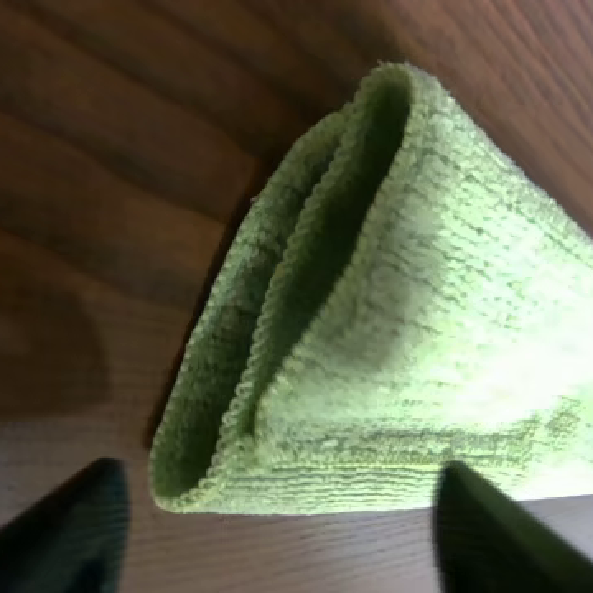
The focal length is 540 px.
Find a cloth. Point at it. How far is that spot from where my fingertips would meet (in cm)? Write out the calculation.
Where the fingertips would meet: pixel (270, 486), depth ≈ 9.5 cm
Cloth: pixel (427, 331), depth ≈ 12.2 cm
Ahead = object depth - fingertip depth = 12.2 - 9.5 = 2.7 cm
Right of the fingertips ≈ 3.5 cm
Down from the fingertips ≈ -2.6 cm
Distance = sqrt(ahead^2 + right^2 + down^2) = sqrt(2.7^2 + 3.5^2 + (-2.6)^2) = 5.1 cm
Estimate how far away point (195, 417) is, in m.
0.119
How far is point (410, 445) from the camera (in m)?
0.149
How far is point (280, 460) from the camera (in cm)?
11.7
